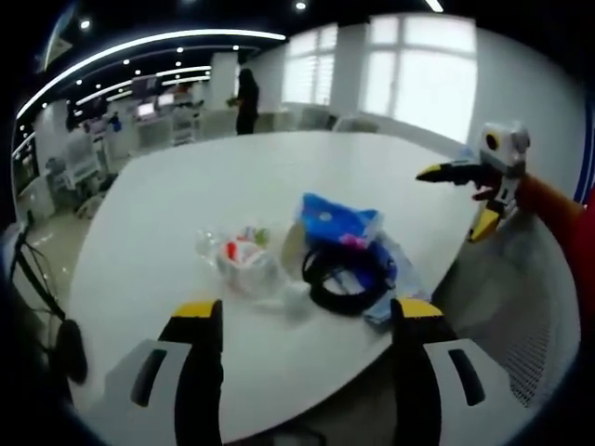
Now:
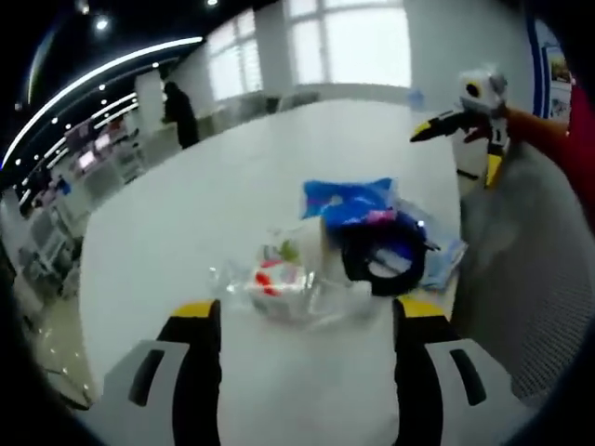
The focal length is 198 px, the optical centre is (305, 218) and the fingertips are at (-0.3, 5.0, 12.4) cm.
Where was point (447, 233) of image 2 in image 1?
[418, 283]
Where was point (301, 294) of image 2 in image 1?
[252, 270]
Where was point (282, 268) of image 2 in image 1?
[247, 245]
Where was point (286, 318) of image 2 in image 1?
[236, 284]
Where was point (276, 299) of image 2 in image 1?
[234, 266]
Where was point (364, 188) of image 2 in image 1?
[352, 213]
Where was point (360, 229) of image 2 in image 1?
[332, 246]
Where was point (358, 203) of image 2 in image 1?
[342, 224]
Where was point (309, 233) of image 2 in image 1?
[281, 229]
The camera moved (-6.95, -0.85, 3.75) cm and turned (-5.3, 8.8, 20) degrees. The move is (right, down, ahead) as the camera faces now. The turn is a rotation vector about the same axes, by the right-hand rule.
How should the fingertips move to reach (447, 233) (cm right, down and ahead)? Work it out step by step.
Match in image 1: (418, 283)
Lens distortion: too large to triangulate
Depth by eye ≈ 24.7 cm
Right of the camera ≈ 22.0 cm
Down from the camera ≈ 2.4 cm
From the fingertips = (right, down, depth) - fingertips = (22.0, 2.4, 24.7) - (-0.3, 5.0, 12.4) = (22.3, -2.6, 12.3) cm
Would closing now pinch that exact spot? no
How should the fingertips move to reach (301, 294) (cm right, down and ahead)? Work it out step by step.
Match in image 1: (252, 270)
Lens distortion: small
With the camera's turn undone = (252, 270) rotated by (5.3, -8.8, -20) degrees = (239, 274)
Disparity in x = 239 - 301 = -62 px
Pixels from centre = 239 - 305 = -66 px
Depth = (focal length * move right - pixels from centre * move ahead) / disparity = (198 * (-6.95) - (-66) * 3.75) / (-62) = (-1376.1 - (-247.5)) / (-62) = -1128.6 / (-62) = 18.2 cm
Right of the camera ≈ -0.4 cm
Down from the camera ≈ 7.3 cm
From the fingertips = (right, down, depth) - fingertips = (-0.4, 7.3, 18.2) - (-0.3, 5.0, 12.4) = (-0.1, 2.3, 5.8) cm
Would closing now pinch that exact spot? no
